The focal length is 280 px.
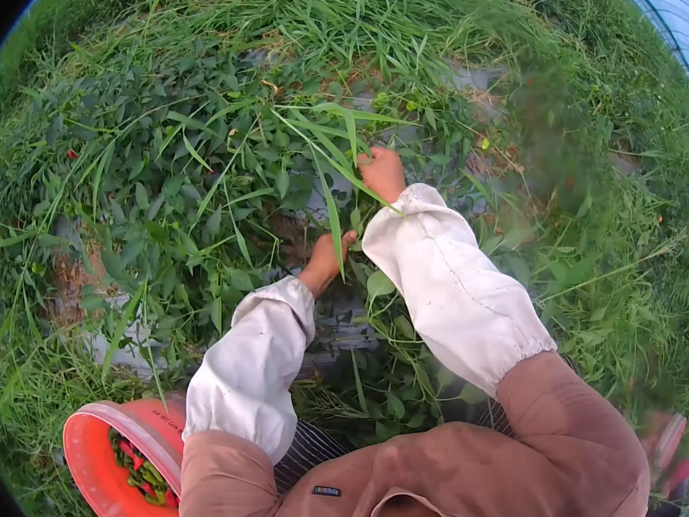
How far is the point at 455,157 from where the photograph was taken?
60.0 cm

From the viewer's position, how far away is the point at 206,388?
0.25 m

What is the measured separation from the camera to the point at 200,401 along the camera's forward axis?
0.789ft

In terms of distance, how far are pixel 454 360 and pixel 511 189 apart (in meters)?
0.55

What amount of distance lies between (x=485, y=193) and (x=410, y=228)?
11.08 inches

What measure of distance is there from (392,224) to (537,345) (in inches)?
10.25

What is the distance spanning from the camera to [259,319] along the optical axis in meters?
0.34

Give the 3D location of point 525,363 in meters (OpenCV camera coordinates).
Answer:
(0.170, 0.100, 0.209)

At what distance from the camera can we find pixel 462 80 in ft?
2.26

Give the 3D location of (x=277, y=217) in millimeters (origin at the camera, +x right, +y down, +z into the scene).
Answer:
(-151, -93, 610)

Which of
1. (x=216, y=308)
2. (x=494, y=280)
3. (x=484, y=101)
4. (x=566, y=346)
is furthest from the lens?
(x=484, y=101)

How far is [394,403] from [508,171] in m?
0.61

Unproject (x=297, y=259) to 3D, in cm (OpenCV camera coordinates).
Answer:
(-10.1, 0.3, 58.9)

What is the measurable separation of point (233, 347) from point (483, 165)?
71.0 centimetres

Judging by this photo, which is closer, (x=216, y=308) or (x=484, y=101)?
(x=216, y=308)

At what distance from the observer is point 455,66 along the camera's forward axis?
0.68 meters

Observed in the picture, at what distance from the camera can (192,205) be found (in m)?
0.39

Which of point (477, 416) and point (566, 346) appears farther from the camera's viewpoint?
point (566, 346)

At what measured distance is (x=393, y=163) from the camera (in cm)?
42.8

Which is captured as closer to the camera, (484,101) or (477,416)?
(477,416)

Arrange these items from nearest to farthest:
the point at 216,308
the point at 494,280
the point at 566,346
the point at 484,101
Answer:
1. the point at 494,280
2. the point at 216,308
3. the point at 566,346
4. the point at 484,101

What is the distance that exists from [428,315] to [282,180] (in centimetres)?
27.9

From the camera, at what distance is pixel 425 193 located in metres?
0.39
